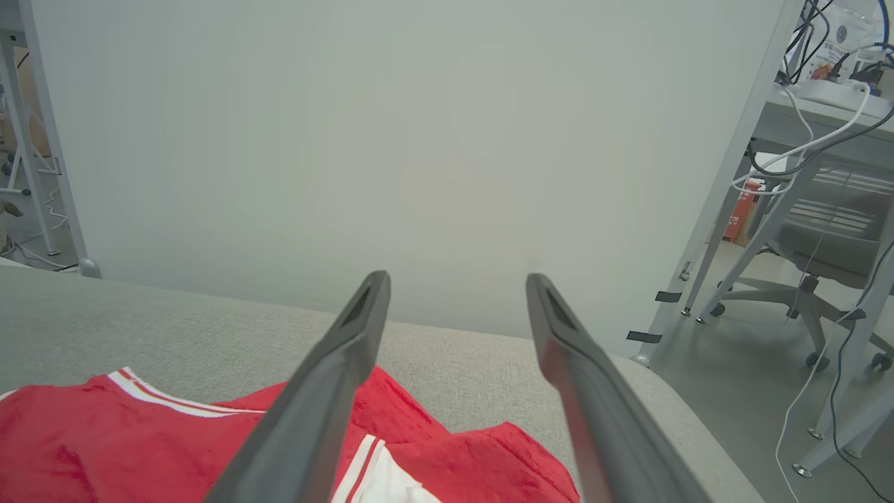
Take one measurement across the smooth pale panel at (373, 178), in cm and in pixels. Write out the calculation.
Real span ≈ 118.1 cm
Endpoints: (70, 178), (714, 178)
Span in pixels = 714 - 70 = 644 px
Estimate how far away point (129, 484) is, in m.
0.19
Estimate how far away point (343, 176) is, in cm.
58.8
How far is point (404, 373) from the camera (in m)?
0.36
